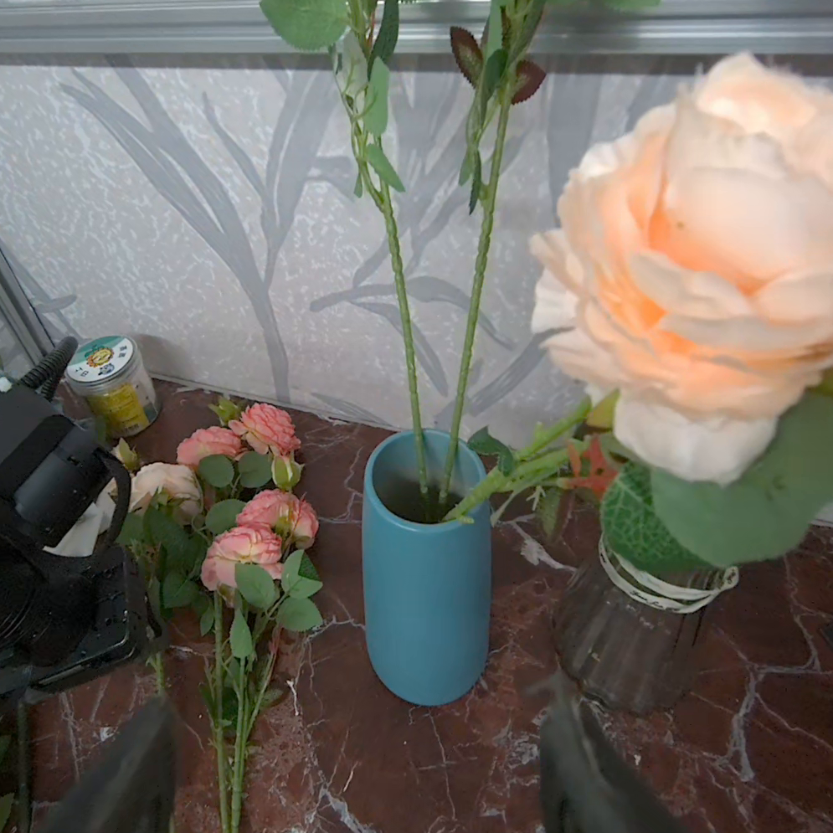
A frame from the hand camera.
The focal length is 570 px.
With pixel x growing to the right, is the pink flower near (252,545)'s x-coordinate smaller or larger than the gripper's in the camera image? Smaller.
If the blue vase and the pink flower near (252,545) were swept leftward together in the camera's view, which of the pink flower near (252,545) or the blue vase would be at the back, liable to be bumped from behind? The blue vase.
